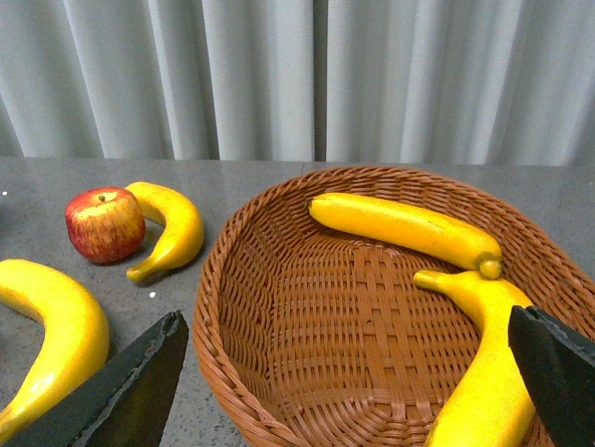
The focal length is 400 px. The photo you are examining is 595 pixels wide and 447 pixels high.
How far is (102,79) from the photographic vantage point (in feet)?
1.971

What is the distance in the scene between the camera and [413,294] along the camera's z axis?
1.093 ft

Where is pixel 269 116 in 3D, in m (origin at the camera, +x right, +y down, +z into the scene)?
(-0.045, -0.172, 0.643)

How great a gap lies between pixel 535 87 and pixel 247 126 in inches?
17.33

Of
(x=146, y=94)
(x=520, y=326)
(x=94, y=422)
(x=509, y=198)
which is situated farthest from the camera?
(x=146, y=94)

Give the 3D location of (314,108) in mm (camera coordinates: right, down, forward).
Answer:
(27, -179, 628)

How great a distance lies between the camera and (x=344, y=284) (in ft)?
1.132

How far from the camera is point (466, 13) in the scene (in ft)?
1.784

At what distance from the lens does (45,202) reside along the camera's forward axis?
20.66 inches

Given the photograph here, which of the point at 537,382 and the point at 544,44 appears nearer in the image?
the point at 537,382

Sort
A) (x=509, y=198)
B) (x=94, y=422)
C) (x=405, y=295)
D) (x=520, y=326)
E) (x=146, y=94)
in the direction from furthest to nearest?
(x=146, y=94) → (x=509, y=198) → (x=405, y=295) → (x=520, y=326) → (x=94, y=422)

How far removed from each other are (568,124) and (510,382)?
534mm

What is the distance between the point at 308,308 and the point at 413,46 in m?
0.422

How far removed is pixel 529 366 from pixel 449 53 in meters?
0.580

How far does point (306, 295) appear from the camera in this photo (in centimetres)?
33.3

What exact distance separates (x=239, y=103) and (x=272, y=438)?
1.756ft

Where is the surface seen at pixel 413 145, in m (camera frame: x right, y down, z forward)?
(0.183, -0.123, 0.628)

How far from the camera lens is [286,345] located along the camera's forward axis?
0.286 m

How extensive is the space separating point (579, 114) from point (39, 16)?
79.8 cm

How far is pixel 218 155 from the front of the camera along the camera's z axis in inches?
26.84

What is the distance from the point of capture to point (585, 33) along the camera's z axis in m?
0.535

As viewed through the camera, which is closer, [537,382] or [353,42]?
[537,382]

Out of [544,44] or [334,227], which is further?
[544,44]
